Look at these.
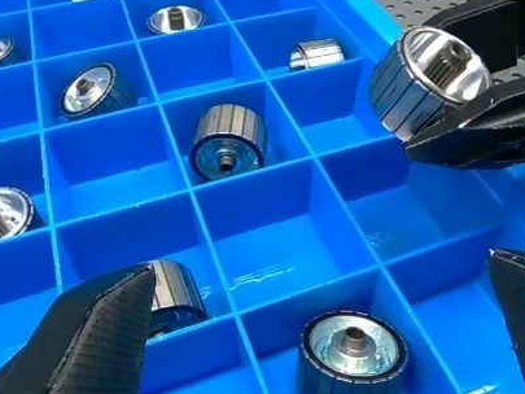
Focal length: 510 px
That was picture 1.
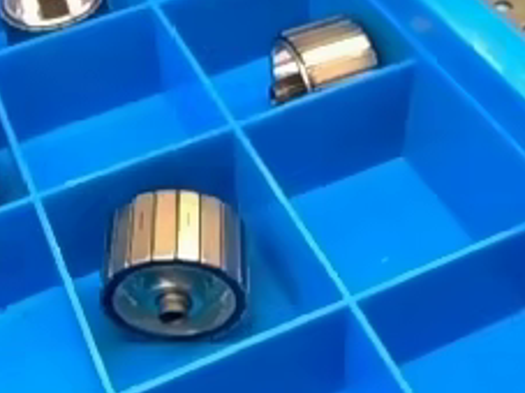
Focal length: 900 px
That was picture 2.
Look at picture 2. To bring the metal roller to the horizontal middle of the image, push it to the right.
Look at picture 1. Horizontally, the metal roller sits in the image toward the right.
